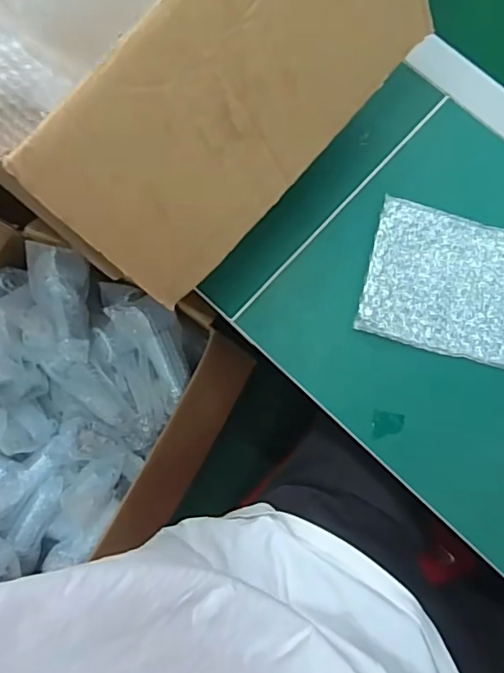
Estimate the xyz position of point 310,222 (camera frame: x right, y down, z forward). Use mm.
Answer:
(56, -107, 508)

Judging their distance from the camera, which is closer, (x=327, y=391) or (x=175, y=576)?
(x=175, y=576)

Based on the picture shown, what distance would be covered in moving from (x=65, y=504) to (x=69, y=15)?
0.654m

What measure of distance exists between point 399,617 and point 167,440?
1.491 ft

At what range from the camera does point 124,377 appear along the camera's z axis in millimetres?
843

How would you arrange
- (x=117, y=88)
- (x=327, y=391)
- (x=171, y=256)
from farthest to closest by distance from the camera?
1. (x=327, y=391)
2. (x=171, y=256)
3. (x=117, y=88)

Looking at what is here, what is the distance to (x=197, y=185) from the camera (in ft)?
1.245

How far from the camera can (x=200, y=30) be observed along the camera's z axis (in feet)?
1.085

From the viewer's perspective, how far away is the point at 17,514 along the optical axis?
2.697 ft

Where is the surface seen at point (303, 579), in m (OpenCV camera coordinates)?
(0.047, 0.216, 0.471)

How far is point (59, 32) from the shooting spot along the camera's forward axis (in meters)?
0.383

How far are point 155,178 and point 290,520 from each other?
33.0 cm

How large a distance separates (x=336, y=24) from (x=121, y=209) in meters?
0.202

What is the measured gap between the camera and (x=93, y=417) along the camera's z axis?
0.837m

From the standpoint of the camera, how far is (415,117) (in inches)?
20.00

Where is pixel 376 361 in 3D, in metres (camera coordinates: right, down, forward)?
(0.111, 0.022, 0.468)

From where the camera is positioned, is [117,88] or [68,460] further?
[68,460]

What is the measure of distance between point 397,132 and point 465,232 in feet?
0.382

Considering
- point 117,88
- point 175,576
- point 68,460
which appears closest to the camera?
point 117,88

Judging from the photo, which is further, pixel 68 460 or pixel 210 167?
pixel 68 460

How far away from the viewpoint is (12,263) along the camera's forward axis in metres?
0.879

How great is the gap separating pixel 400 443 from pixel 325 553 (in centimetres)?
12.2

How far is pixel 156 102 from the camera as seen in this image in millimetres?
333
